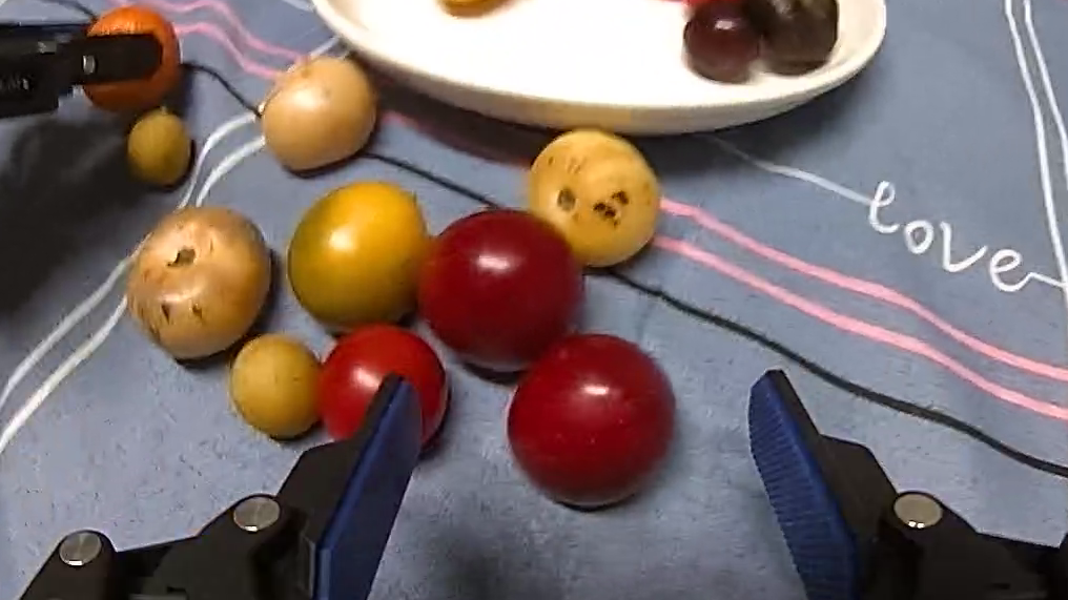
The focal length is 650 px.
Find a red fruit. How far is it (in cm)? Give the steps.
Location: (590, 415)
Endpoints: (534, 364), (652, 477)
Size in the image = sqrt((652 - 534)**2 + (477 - 364)**2) = 163 px
Real size ~ 3.5 cm
Distance from the camera = focal length * real size / size in the image = 650 * 3.5 / 163 = 14.0 cm
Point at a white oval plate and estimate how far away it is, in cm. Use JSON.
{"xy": [409, 29], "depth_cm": 25.4}
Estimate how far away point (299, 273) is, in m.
0.157
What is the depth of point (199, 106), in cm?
21.9
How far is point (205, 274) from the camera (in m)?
0.149
